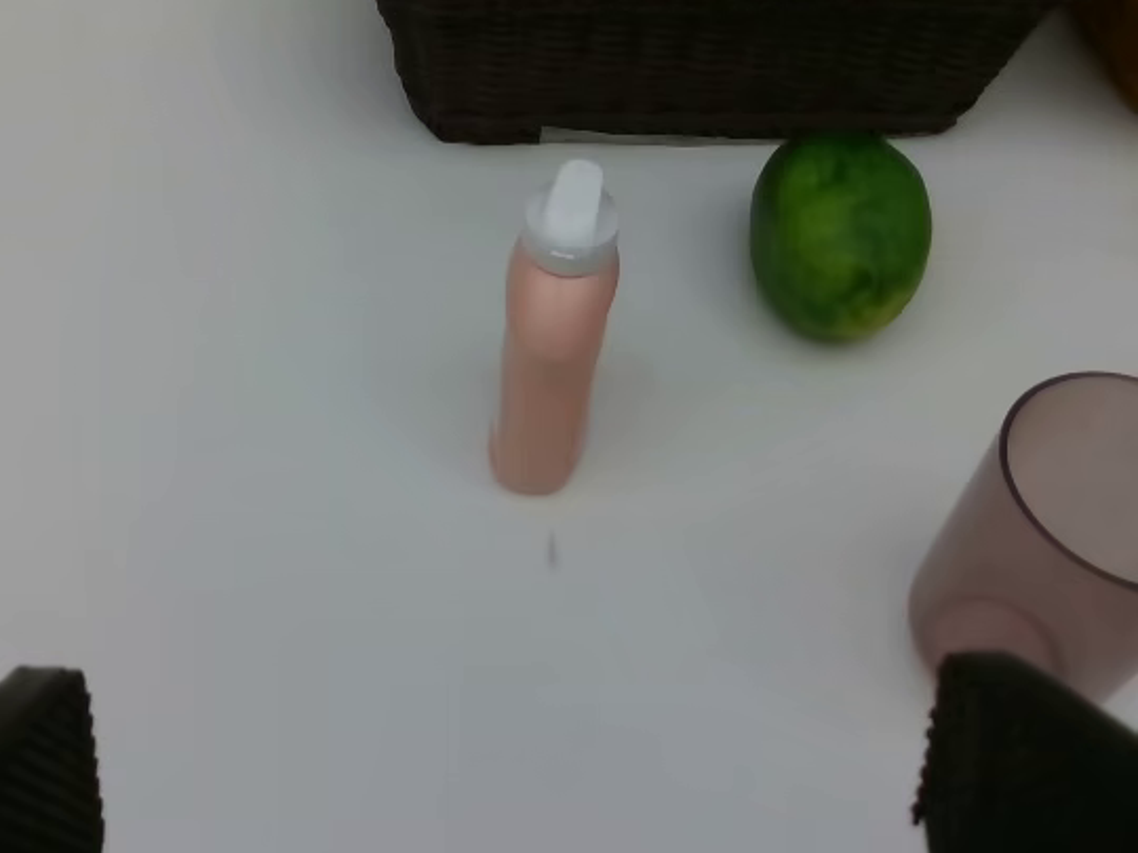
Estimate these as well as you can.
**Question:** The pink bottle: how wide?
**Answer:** around 0.03 m

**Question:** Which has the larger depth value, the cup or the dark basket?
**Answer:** the dark basket

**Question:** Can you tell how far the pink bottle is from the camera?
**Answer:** around 0.37 m

